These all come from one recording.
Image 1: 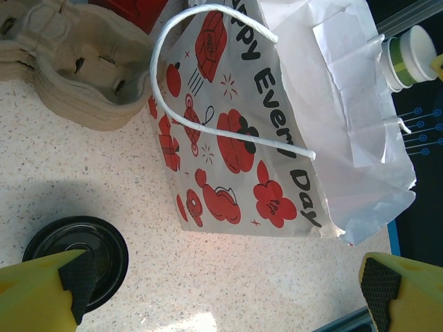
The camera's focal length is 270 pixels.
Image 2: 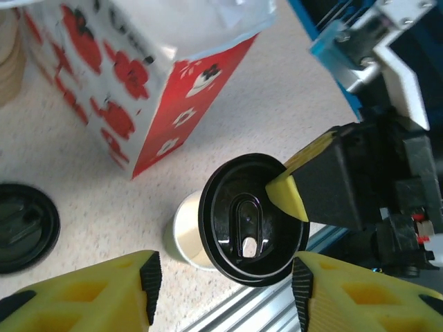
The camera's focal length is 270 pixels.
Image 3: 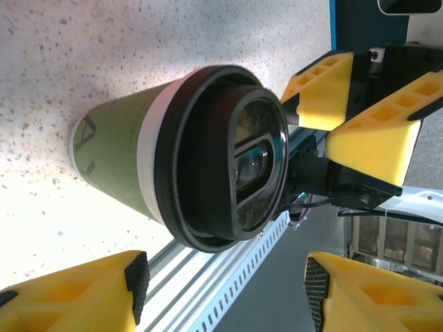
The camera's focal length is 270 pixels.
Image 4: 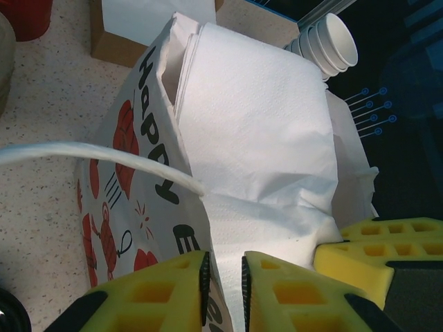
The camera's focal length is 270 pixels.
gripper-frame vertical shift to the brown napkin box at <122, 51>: Up: 48mm.
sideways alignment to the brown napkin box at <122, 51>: Left: 138mm.
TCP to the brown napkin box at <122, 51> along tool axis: 312mm.
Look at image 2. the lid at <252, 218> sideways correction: Right: 20mm.
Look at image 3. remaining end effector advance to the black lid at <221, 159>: 22mm.
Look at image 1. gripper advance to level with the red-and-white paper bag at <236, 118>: 148mm.
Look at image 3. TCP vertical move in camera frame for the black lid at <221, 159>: Up.
